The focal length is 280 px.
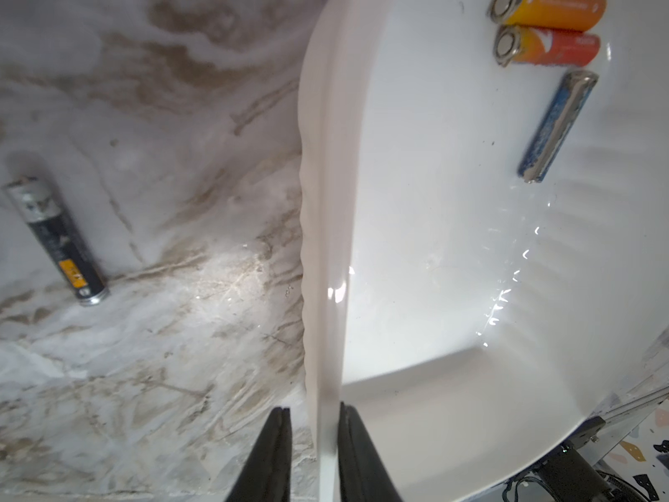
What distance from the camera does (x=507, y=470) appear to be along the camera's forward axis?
0.176 m

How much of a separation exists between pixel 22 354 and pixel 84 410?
0.040 m

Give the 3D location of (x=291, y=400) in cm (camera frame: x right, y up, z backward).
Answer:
(-2.8, -9.0, -17.7)

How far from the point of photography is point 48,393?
0.115 m

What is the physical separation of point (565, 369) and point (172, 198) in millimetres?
232

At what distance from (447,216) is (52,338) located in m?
0.183

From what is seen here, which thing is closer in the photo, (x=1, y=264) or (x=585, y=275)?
(x=1, y=264)

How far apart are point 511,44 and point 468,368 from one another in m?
0.187

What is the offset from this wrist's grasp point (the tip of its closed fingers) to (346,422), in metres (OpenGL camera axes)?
(0.010, 0.006, 0.011)

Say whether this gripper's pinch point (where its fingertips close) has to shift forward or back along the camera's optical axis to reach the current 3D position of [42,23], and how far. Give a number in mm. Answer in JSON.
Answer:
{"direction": "back", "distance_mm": 24}

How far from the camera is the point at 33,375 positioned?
109mm

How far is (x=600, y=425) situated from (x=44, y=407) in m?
0.661

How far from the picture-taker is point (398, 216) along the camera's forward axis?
5.38 inches

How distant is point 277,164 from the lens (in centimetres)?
10.7

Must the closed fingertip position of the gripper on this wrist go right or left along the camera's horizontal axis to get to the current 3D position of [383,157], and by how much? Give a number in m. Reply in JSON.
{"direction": "right", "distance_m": 0.026}

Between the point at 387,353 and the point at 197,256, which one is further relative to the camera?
the point at 387,353

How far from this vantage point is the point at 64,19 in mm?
71

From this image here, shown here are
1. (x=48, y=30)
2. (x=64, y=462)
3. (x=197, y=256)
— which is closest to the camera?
(x=48, y=30)

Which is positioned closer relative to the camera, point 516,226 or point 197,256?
point 197,256

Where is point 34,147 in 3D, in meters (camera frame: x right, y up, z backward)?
(-0.089, 0.029, -0.079)

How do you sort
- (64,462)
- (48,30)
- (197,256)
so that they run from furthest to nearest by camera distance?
1. (64,462)
2. (197,256)
3. (48,30)

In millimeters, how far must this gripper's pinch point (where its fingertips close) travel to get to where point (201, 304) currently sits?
69

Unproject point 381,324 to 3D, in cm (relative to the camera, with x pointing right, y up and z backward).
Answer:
(2.7, -4.1, -16.8)

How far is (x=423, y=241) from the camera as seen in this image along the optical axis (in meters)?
0.149

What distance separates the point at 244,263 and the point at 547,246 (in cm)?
17.8

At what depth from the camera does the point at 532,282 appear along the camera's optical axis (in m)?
0.189

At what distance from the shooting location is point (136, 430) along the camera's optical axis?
144mm
